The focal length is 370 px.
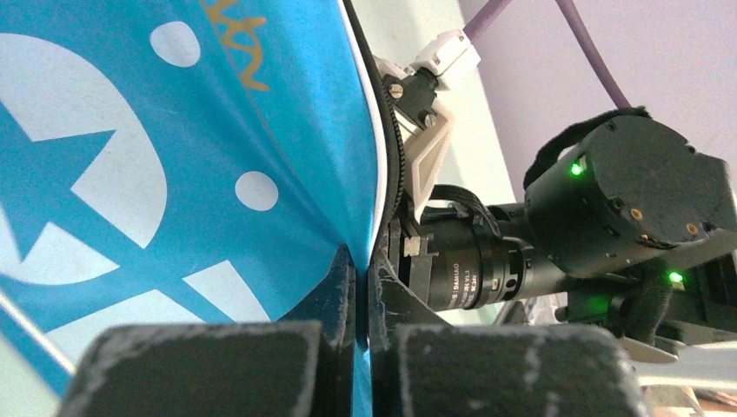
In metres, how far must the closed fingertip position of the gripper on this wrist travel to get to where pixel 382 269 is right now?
0.04

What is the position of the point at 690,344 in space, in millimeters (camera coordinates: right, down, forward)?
(172, 73, 200)

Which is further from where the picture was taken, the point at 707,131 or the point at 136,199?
the point at 707,131

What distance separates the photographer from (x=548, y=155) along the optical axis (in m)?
0.20

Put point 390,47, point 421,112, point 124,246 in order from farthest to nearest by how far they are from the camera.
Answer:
point 390,47
point 124,246
point 421,112

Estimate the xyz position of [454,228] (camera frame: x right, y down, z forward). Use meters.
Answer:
(0.044, 0.010, 0.197)

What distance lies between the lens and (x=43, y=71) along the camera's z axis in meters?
0.20

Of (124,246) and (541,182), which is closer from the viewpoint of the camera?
(541,182)

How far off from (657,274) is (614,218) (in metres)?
0.08

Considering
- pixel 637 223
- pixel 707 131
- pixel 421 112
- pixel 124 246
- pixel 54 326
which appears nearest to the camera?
pixel 637 223

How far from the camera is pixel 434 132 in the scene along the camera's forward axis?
0.16m

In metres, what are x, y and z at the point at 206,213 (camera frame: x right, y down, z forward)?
(-0.106, 0.002, 0.239)

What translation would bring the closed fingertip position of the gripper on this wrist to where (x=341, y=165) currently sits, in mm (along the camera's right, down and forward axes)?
(-8, -33, -20)

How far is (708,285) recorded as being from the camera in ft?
0.65

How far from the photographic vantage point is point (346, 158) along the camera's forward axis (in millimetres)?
128

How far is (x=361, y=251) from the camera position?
12.4 cm

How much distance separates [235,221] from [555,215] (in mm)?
188

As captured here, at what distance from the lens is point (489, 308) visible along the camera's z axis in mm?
560

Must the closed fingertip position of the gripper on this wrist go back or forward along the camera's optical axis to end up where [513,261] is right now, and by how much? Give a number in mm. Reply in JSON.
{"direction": "forward", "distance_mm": 46}

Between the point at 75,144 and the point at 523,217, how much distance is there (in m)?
0.25

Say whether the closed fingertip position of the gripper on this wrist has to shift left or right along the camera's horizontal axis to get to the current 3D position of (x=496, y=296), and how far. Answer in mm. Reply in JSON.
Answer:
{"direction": "right", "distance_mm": 69}

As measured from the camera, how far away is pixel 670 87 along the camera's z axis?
0.59 metres

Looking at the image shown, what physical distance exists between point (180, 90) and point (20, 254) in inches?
4.78

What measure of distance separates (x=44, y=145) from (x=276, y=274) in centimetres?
14.3

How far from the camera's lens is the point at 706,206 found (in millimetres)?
141

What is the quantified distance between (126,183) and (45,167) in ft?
0.12
